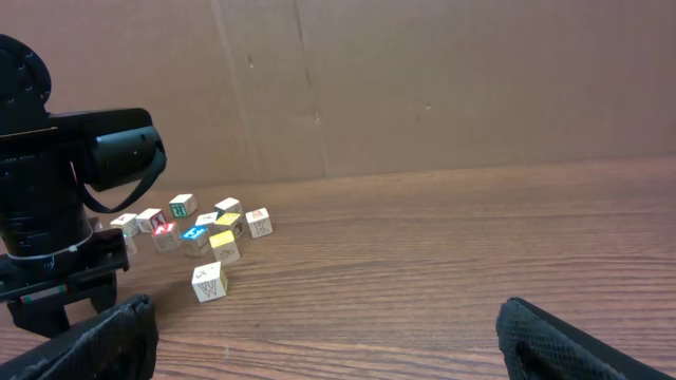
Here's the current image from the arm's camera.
In image coordinates where y increases downward, which object has the bigger y value: the pale picture cube @ (184,204) or the whitish wooden cube @ (209,280)?
[1] the pale picture cube
[2] the whitish wooden cube
2

If the whitish wooden cube @ (209,280) were moved to exactly where the pale picture cube @ (184,204) is, would it look smaller in the photo?
[1] yes
[2] no
1

If this photo were flipped upside down, would the pale picture cube @ (184,204) appear below the whitish wooden cube @ (209,280)?
[1] yes
[2] no
1

